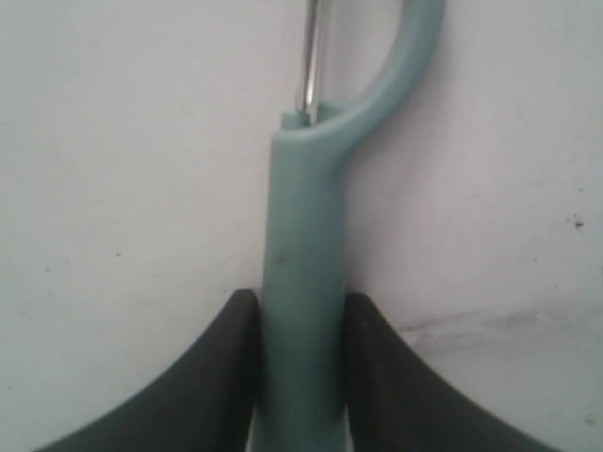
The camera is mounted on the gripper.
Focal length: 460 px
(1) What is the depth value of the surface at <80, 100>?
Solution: 10.5 cm.
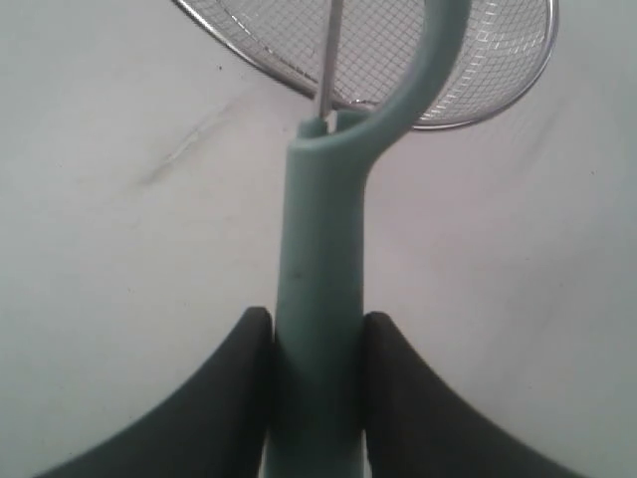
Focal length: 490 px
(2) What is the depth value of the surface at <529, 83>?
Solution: 28.4 cm.
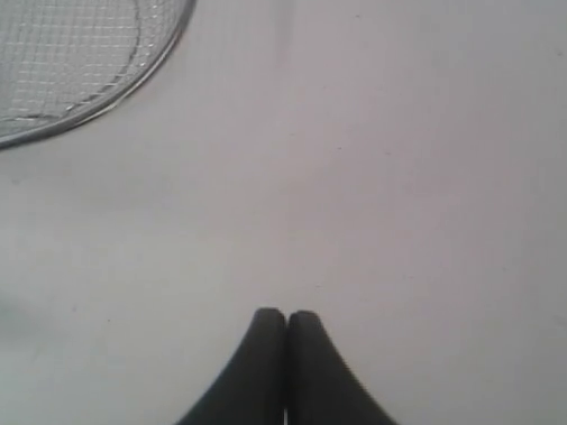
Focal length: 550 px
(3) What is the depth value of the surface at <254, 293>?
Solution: 29.2 cm.
